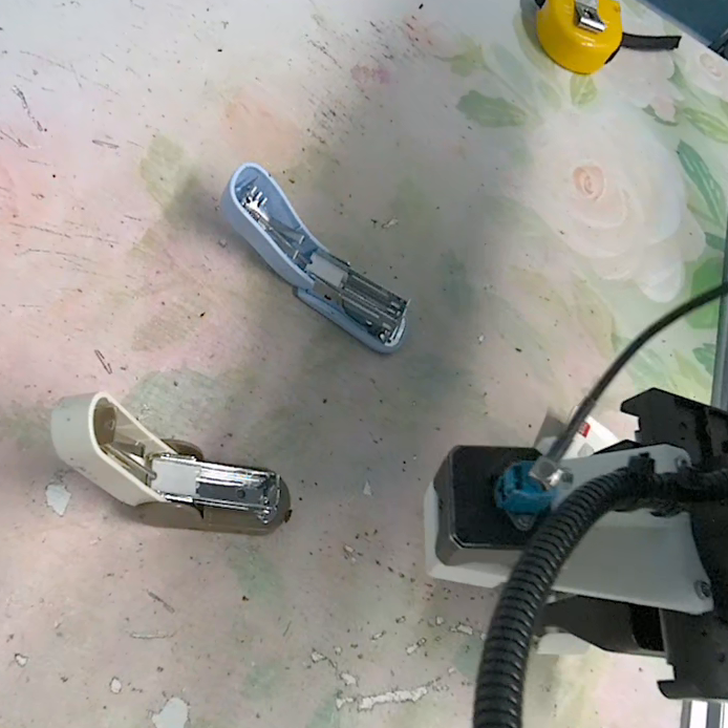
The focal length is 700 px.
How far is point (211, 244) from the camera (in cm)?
35.2
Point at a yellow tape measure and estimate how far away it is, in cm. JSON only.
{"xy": [577, 28], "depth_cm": 47.8}
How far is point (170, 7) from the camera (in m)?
0.400
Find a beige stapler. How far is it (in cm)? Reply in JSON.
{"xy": [166, 469], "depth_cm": 28.4}
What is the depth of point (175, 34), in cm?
39.4
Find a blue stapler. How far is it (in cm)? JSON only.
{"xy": [313, 266], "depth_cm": 34.5}
